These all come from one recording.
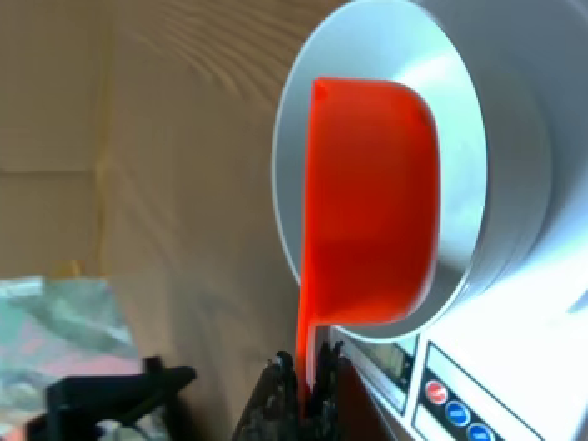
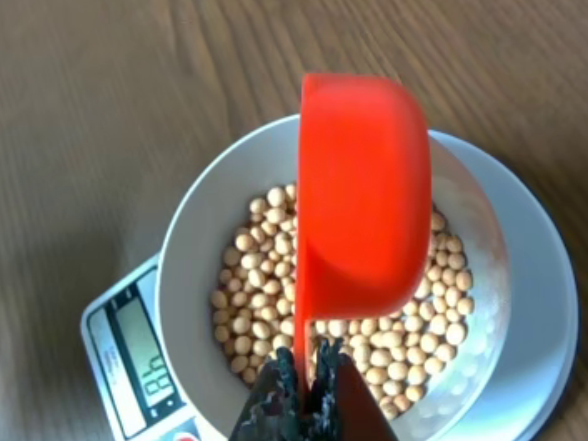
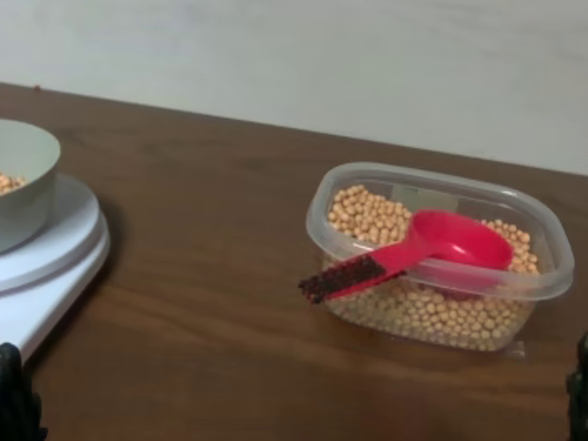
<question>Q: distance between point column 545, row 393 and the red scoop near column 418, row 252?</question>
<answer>About 11.2 cm.</answer>
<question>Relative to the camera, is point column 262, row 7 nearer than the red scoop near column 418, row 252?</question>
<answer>No.</answer>
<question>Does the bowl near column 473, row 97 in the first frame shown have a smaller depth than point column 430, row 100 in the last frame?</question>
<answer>Yes.</answer>
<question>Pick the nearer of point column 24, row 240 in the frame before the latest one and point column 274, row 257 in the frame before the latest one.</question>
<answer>Point column 274, row 257 in the frame before the latest one.</answer>
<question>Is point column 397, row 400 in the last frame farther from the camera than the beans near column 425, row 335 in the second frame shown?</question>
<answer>Yes.</answer>
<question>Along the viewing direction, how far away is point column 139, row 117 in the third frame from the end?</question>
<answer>About 73.4 cm.</answer>
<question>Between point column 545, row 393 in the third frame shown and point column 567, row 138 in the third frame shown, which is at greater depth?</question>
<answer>Point column 567, row 138 in the third frame shown.</answer>
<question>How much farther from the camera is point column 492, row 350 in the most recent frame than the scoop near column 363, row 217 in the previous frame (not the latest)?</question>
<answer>24.2 cm.</answer>
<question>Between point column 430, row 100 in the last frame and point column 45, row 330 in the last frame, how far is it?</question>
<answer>About 44.7 cm.</answer>
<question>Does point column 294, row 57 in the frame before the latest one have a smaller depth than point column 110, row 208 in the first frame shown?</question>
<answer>Yes.</answer>
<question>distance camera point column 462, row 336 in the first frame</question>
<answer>About 23.4 cm.</answer>
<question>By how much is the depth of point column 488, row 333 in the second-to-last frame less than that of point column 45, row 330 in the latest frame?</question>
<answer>14.0 cm.</answer>
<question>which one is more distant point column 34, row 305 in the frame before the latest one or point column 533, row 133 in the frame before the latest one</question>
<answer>Point column 34, row 305 in the frame before the latest one.</answer>
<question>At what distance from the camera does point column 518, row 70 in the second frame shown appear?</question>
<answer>About 25.8 cm.</answer>
